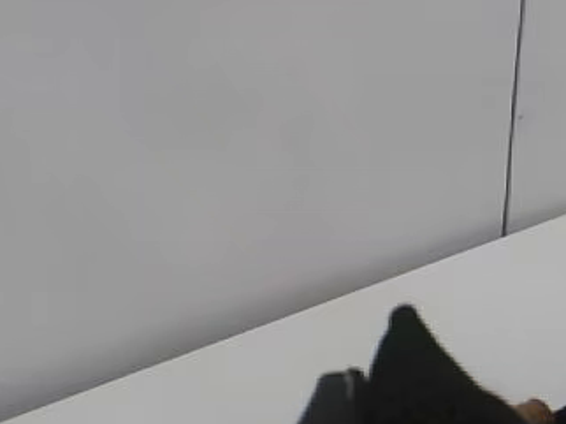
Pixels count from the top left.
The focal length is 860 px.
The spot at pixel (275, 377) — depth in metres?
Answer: The camera is separated from the spot at pixel (275, 377) by 0.533 meters.
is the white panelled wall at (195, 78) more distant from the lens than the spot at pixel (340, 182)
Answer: No.
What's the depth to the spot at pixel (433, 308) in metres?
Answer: The estimated depth of the spot at pixel (433, 308) from the camera is 0.587 meters.
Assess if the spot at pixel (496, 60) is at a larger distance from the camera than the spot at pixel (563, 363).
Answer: Yes.
